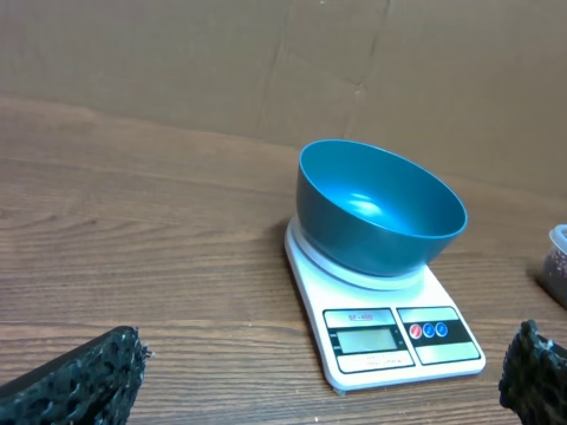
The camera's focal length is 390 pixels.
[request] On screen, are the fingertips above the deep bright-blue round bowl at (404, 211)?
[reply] no
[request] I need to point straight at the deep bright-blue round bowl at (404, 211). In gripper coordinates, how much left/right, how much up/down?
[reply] right 0.082m, down 0.117m
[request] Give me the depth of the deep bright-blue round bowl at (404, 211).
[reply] 0.434m
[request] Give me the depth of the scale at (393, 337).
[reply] 0.317m
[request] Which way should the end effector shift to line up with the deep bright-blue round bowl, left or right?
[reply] right
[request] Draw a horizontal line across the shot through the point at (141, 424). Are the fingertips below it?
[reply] no
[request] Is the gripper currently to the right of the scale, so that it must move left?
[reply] no
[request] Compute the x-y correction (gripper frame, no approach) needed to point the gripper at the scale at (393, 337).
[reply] right 0.052m, down 0.159m
